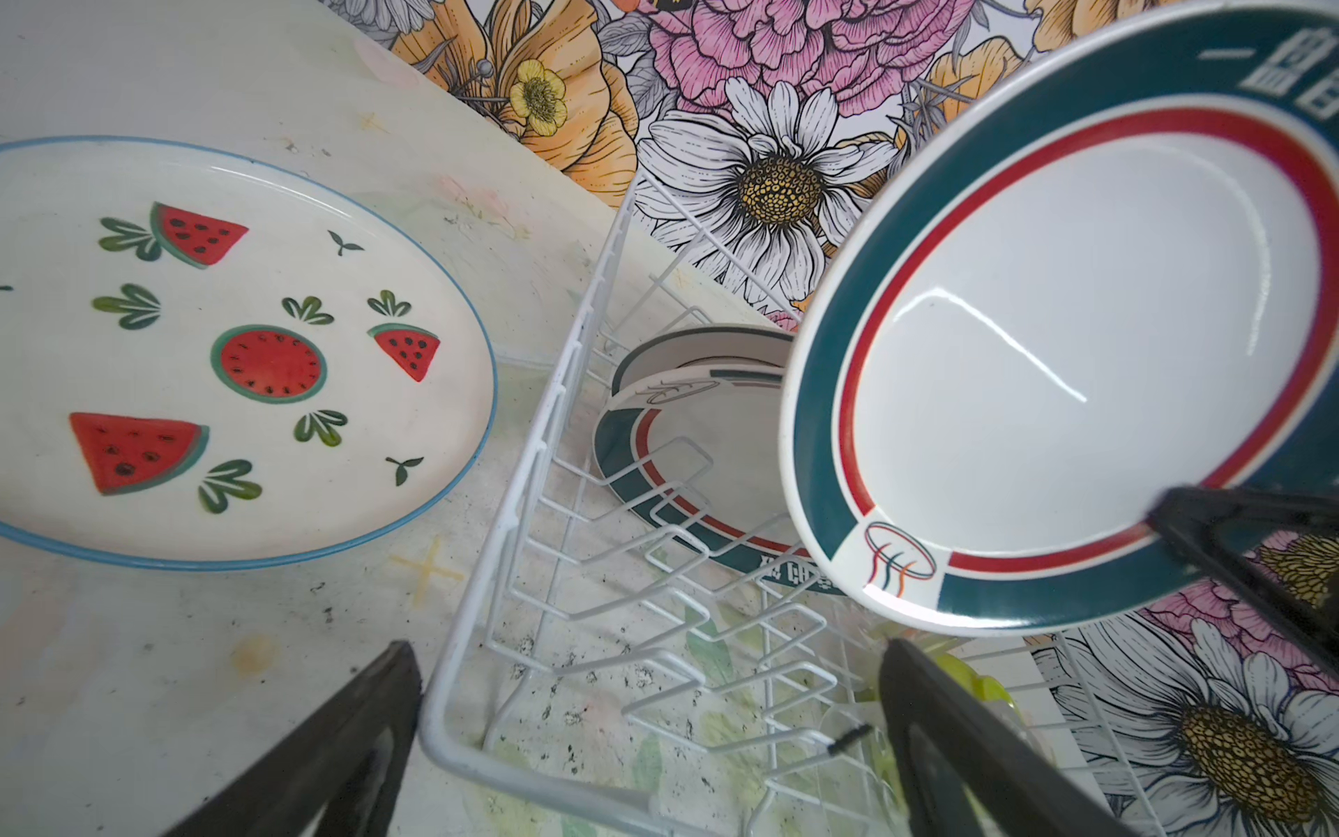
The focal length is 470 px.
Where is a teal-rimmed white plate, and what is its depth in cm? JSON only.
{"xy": [1071, 327], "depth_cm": 14.3}
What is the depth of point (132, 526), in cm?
15.6
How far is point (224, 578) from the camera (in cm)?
16.9
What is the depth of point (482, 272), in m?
0.35
